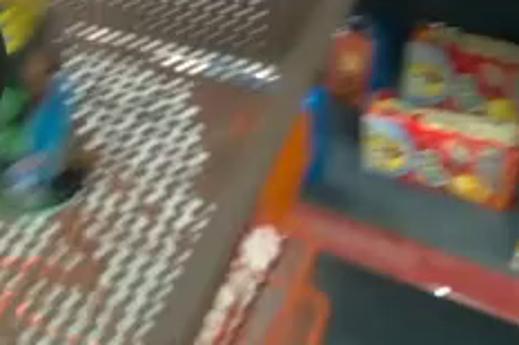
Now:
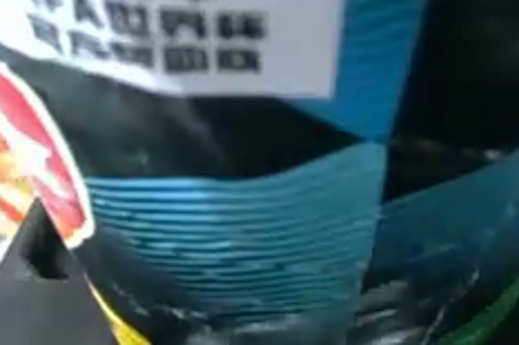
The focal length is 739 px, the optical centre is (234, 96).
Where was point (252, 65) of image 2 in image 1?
out of view
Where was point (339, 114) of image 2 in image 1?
out of view
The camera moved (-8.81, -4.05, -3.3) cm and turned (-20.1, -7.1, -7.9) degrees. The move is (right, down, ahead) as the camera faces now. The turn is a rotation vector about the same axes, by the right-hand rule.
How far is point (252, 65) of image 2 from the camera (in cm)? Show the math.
In image 1: out of view, so can't triangulate
Depth by eye ~ 4.5 cm
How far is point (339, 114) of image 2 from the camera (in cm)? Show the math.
In image 1: out of view, so can't triangulate
Depth by eye ~ 4.8 cm
